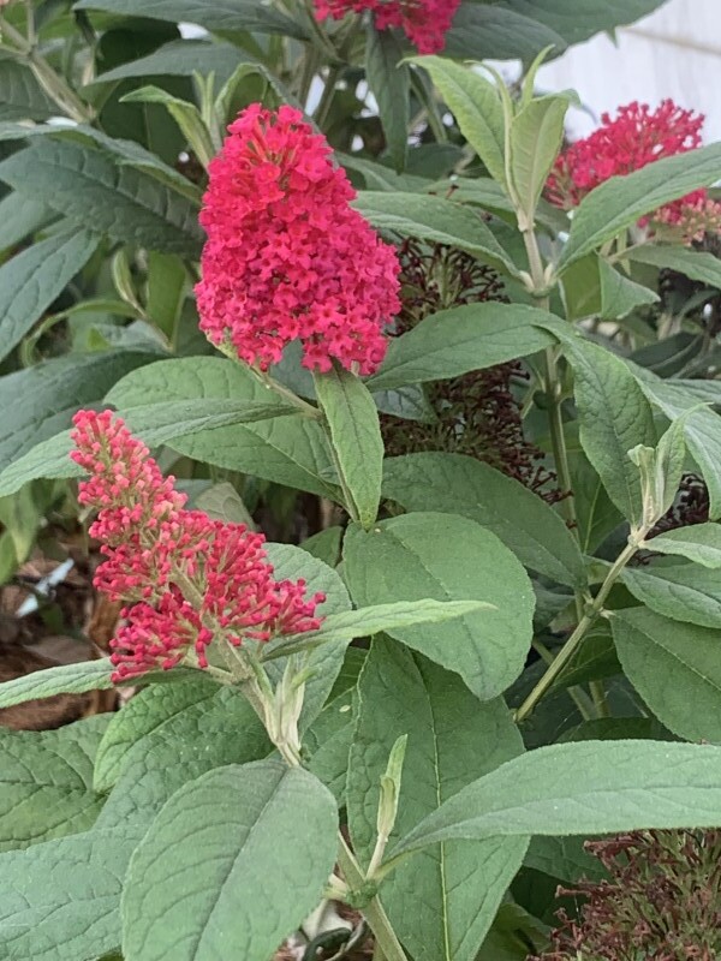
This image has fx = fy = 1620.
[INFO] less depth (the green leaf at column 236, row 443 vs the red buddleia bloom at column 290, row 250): red buddleia bloom
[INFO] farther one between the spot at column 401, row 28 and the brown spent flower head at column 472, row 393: spot at column 401, row 28
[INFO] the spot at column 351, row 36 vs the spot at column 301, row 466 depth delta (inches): 10
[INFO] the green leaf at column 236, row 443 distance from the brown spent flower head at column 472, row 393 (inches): 4
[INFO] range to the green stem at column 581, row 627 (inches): 25
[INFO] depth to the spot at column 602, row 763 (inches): 19
